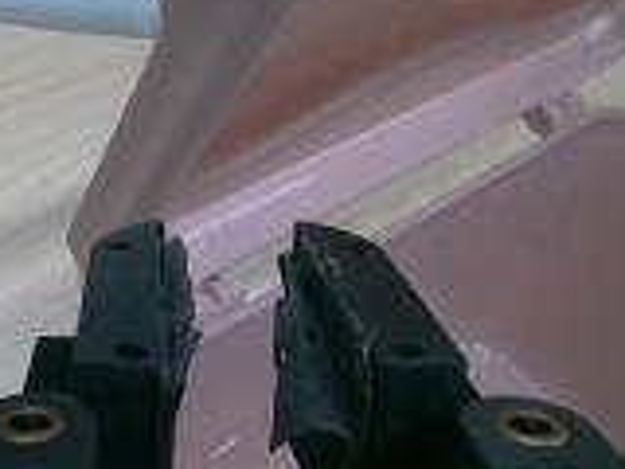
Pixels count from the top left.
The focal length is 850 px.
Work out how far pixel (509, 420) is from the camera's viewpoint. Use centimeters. about 7.8cm
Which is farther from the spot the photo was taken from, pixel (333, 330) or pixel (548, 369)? pixel (548, 369)
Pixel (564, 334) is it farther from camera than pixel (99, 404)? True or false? true
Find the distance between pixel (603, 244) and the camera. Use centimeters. about 32.3cm
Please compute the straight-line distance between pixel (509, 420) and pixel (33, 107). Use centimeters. about 37.0cm
